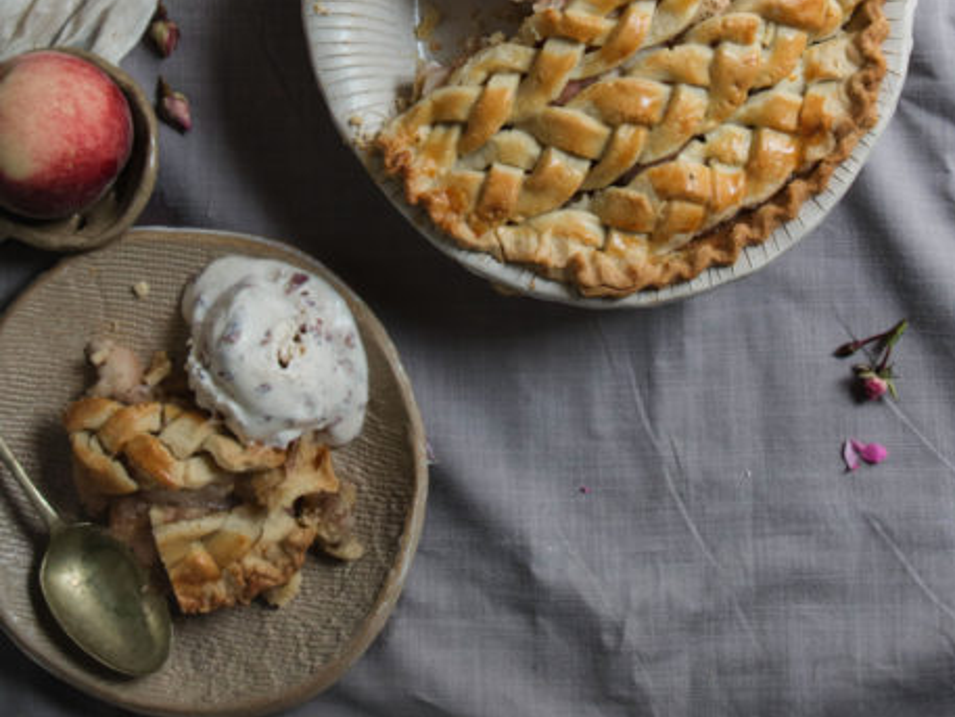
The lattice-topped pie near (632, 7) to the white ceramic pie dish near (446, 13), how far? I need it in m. 0.10 m
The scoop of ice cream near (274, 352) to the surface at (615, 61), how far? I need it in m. 0.18 m
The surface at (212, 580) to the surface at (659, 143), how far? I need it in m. 0.26 m
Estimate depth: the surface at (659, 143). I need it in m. 0.88 m
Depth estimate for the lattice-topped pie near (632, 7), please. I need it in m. 0.89 m
